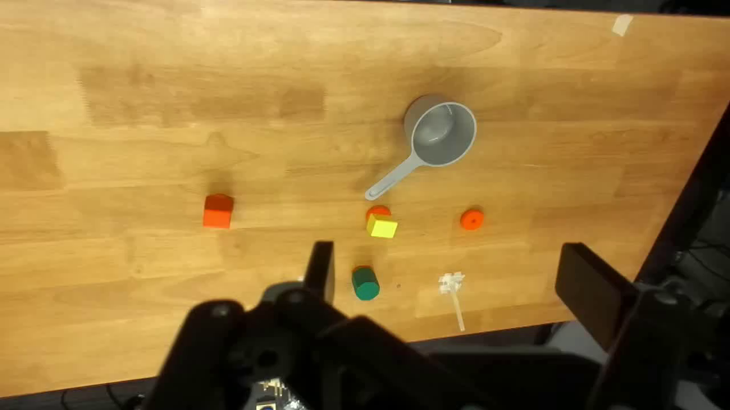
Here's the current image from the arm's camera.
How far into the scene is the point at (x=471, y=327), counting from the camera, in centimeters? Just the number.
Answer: 83.8
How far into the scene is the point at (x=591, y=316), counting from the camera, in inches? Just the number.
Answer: 5.4
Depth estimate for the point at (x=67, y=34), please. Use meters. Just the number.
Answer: 0.431
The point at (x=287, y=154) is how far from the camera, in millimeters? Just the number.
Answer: 555
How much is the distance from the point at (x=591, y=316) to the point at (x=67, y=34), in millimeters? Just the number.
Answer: 528
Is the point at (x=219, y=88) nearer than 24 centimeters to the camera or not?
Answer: Nope
